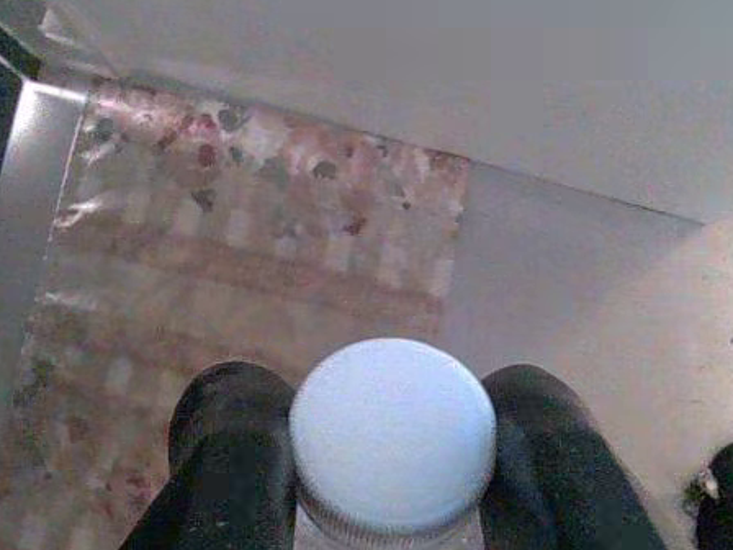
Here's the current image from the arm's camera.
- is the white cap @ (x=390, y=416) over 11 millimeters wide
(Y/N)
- Y.
